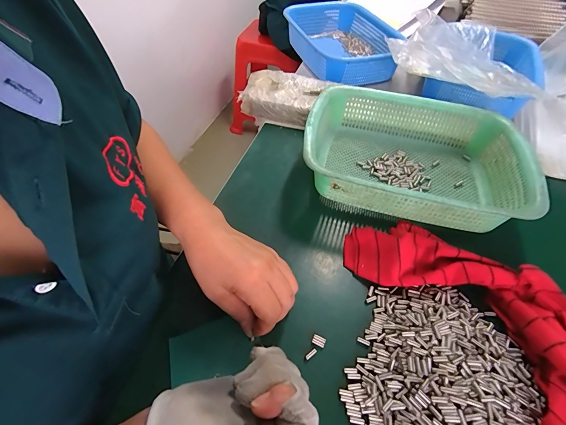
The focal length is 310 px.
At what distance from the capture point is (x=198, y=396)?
230 millimetres

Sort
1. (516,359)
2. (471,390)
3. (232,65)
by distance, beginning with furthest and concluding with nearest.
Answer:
1. (232,65)
2. (516,359)
3. (471,390)

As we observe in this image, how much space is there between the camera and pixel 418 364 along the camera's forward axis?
1.001ft

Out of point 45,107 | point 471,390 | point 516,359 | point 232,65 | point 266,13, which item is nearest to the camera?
point 45,107

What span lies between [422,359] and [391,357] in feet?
0.092

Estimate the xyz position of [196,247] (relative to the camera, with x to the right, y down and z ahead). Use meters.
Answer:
(-0.086, 0.035, 0.308)

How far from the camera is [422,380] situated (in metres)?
0.296

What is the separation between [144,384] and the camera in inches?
11.39

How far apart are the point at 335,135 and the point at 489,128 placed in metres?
0.230

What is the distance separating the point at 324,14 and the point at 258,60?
685 mm

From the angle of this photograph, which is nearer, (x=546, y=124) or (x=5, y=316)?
(x=5, y=316)

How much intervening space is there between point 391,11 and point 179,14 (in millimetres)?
1238

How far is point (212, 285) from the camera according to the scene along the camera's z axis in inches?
11.82

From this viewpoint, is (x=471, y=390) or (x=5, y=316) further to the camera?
(x=471, y=390)

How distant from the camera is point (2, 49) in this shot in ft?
0.490

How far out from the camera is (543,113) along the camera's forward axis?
1.982 feet

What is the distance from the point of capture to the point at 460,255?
0.369 m

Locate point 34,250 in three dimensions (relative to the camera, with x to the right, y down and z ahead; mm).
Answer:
(-147, 23, 181)

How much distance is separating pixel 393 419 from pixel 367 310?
0.104m

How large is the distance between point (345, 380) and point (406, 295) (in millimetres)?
120

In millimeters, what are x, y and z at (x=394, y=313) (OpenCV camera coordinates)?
(122, 111, 347)

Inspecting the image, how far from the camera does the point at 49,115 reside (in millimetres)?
165
